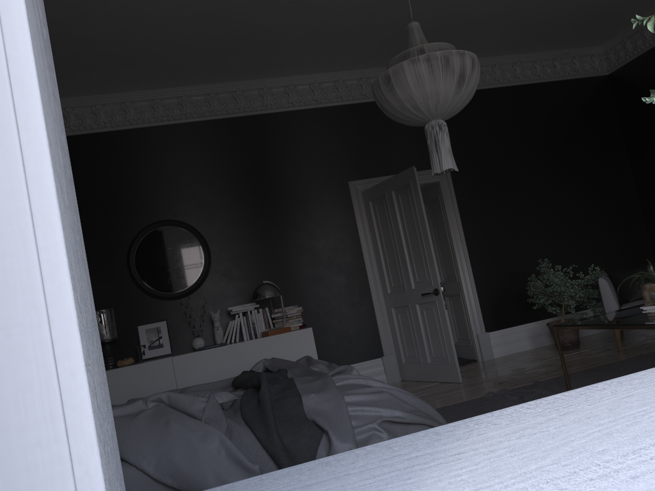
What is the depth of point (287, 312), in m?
6.44
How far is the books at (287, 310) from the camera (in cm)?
647.5
